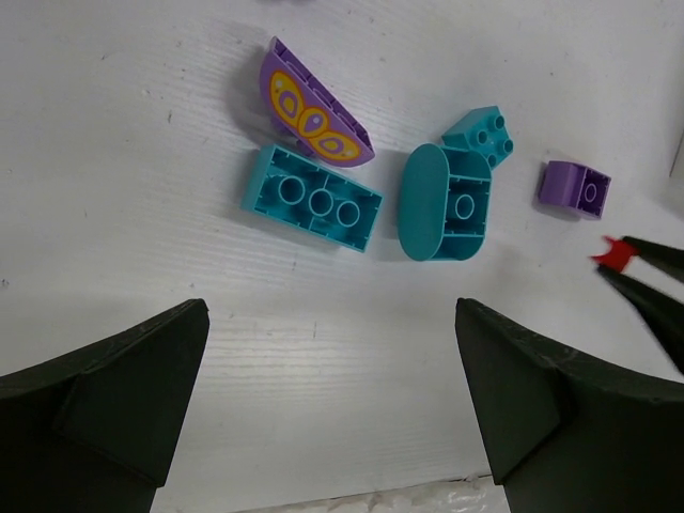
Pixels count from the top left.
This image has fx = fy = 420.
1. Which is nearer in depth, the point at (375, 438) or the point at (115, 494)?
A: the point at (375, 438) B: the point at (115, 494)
B: the point at (115, 494)
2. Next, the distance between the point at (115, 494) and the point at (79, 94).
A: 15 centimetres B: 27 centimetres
A: 15 centimetres
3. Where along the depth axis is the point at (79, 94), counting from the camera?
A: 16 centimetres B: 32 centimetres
A: 16 centimetres
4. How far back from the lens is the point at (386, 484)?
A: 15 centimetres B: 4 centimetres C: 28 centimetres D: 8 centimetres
C: 28 centimetres
